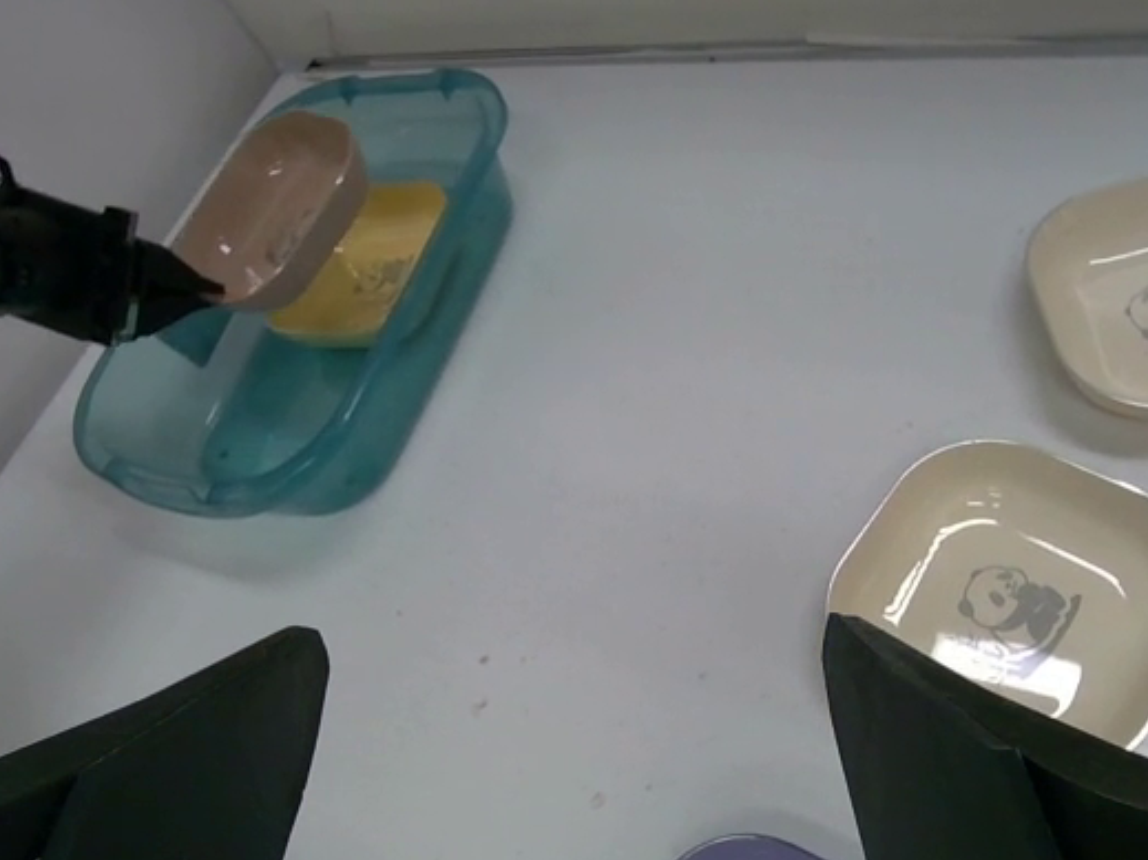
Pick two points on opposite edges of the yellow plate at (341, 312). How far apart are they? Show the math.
True size ≈ 15.4 cm
Opposite edges: (309, 343), (435, 183)
Size in the image = √((435 - 309)² + (343 - 183)²) = 204 px
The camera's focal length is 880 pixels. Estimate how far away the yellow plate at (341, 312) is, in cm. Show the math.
Depth = focal length · true size / size in the image = 880 · 15.4 / 204 = 66.4 cm
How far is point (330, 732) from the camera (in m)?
0.513
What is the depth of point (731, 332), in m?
0.543
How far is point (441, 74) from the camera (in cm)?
63.7
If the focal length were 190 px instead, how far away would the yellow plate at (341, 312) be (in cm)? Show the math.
Depth = focal length · true size / size in the image = 190 · 15.4 / 204 = 14.3 cm
